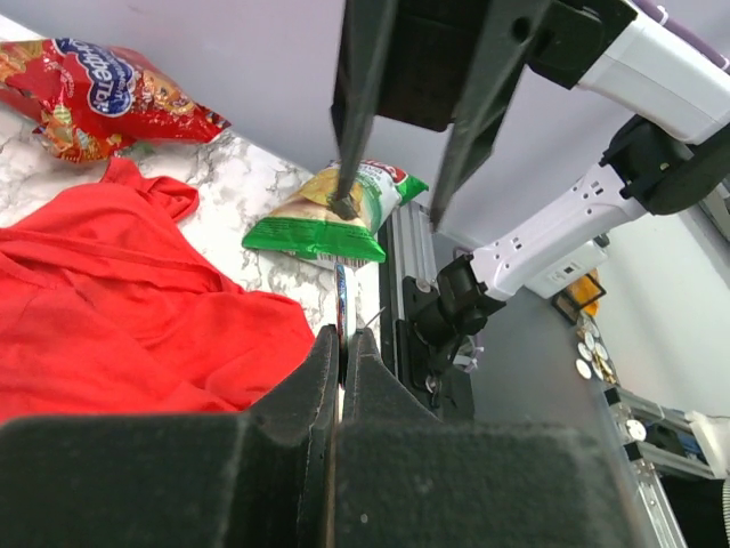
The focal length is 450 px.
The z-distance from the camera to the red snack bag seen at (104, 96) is 49 cm.
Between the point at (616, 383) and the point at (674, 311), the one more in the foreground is the point at (616, 383).
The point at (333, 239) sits 57 cm from the camera.
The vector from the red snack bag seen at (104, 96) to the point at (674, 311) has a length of 216 cm.
